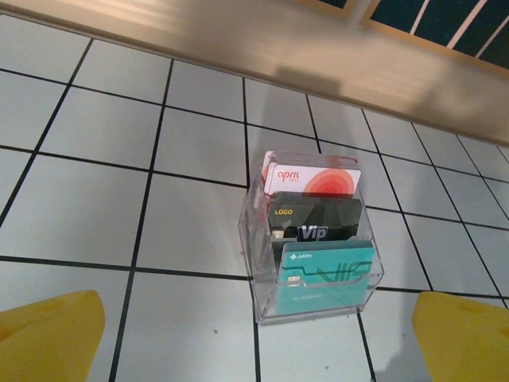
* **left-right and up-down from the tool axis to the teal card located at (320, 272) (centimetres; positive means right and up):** [5.3, -9.9]
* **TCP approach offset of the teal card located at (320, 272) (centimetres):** 13.1
